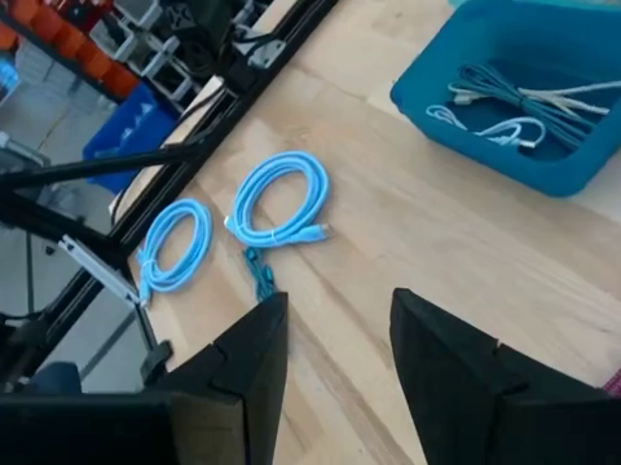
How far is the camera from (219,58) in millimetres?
622

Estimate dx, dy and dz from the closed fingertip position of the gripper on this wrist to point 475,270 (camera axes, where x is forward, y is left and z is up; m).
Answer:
(0.250, -0.132, -0.013)

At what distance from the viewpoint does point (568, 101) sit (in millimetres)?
362

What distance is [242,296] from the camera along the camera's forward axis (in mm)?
505

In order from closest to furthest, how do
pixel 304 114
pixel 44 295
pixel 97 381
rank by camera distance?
1. pixel 304 114
2. pixel 97 381
3. pixel 44 295

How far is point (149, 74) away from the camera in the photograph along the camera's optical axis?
211.3 cm

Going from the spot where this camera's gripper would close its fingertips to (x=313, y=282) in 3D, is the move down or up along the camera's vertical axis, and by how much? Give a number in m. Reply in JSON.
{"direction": "down", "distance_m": 0.034}

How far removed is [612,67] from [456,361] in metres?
0.381

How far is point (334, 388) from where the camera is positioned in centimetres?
38.5

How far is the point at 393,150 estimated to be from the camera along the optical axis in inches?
18.41

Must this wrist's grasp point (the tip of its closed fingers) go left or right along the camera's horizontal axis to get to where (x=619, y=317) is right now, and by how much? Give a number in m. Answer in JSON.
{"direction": "right", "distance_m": 0.202}

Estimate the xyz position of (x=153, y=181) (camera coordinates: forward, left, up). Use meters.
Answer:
(0.723, 0.274, 0.089)

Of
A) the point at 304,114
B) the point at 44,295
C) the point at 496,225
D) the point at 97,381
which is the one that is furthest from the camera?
the point at 44,295

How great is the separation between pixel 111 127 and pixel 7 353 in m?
2.040

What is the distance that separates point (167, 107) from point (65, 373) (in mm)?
1505

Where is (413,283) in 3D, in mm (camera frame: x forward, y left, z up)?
(386, -93, -47)

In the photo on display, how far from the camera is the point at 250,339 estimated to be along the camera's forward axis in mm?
76

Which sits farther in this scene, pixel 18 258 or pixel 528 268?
pixel 18 258

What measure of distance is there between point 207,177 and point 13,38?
7.668 ft

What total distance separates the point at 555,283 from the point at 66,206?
137.77 inches

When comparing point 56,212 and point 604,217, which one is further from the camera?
point 56,212

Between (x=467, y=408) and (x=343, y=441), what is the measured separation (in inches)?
12.92

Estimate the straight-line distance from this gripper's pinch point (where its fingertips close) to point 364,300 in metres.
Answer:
0.305

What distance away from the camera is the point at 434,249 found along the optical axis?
0.389 metres

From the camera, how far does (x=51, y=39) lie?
2180 millimetres

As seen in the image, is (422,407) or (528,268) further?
(528,268)

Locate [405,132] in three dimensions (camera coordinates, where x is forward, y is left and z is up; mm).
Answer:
(470, -105, 111)
